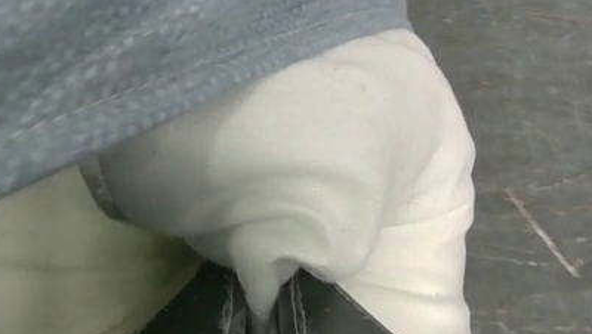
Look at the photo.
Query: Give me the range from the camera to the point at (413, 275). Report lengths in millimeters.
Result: Depth: 149 mm.
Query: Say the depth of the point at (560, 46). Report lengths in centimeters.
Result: Depth: 44.9 cm.
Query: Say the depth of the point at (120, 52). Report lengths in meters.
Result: I'd estimate 0.097 m.
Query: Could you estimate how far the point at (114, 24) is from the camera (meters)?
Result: Estimated at 0.097 m.
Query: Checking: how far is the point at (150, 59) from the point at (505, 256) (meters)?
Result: My estimate is 0.360 m.
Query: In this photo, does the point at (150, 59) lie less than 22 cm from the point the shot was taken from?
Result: yes
